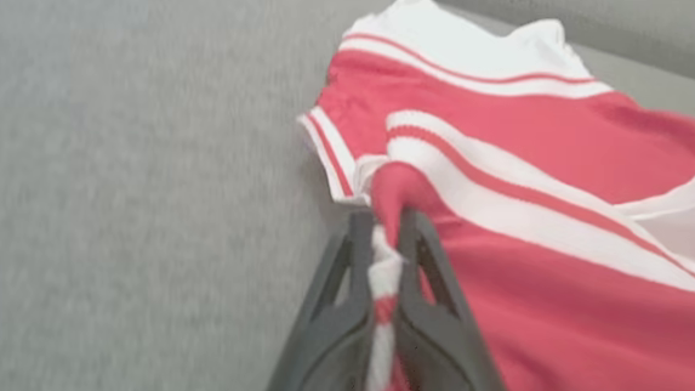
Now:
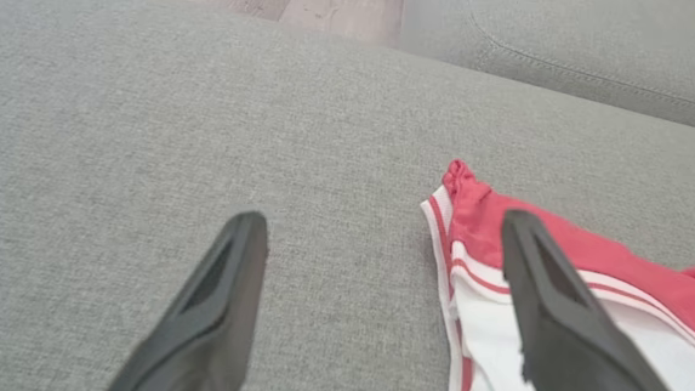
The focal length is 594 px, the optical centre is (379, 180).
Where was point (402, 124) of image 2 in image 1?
[300, 59]
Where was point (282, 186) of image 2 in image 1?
[142, 144]
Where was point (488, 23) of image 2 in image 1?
out of view
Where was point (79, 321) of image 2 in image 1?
out of view
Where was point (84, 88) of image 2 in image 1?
out of view
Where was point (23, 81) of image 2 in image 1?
out of view
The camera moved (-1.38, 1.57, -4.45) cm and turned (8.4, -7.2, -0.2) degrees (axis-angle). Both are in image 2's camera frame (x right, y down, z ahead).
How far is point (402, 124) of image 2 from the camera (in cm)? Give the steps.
Match in image 1: (300, 59)
Lens distortion: small
Without the rotation = (300, 59) rotated by (-8.4, 7.2, 0.2) degrees = (376, 148)
Shift in x = 376 - 402 = -26 px
Pixels from centre = 376 - 379 = -3 px
Depth = (focal length * move right - pixels from centre * move ahead) / shift = (594 * (-1.38) - (-3) * (-4.45)) / (-26) = (-819.72 - 13.35) / (-26) = -833.07 / (-26) = 32.0 cm
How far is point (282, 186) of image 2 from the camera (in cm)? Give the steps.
Match in image 1: (142, 144)
Lens distortion: small
Without the rotation = (142, 144) rotated by (-8.4, 7.2, 0.2) degrees = (225, 230)
Shift in x = 225 - 282 = -57 px
Pixels from centre = 225 - 379 = -154 px
Depth = (focal length * move right - pixels from centre * move ahead) / shift = (594 * (-1.38) - (-154) * (-4.45)) / (-57) = (-819.72 - 685.3) / (-57) = -1505.02 / (-57) = 26.4 cm
